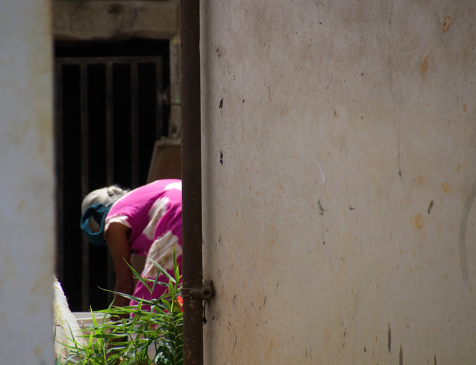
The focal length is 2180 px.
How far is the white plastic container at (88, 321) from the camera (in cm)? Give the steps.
Edge pixels: (76, 321), (110, 321)
Real size ~ 16.2 cm
Apparent size = 110 - 76 = 34 px
Distance = focal length * real size / apparent size = 2180 * 16.2 / 34 = 1038.7 cm
